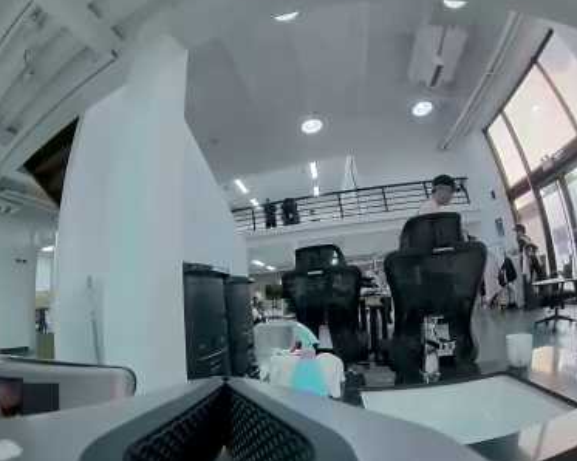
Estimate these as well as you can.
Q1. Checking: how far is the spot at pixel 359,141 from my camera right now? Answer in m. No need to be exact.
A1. 6.51 metres

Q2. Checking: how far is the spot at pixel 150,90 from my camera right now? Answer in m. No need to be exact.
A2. 0.88 metres

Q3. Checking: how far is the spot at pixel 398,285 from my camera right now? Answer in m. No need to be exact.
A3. 1.09 metres

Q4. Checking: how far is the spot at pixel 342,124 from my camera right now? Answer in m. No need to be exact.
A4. 5.94 metres

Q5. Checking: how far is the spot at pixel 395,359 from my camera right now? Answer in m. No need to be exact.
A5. 1.08 metres

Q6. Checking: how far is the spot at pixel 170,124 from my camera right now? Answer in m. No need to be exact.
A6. 0.96 metres

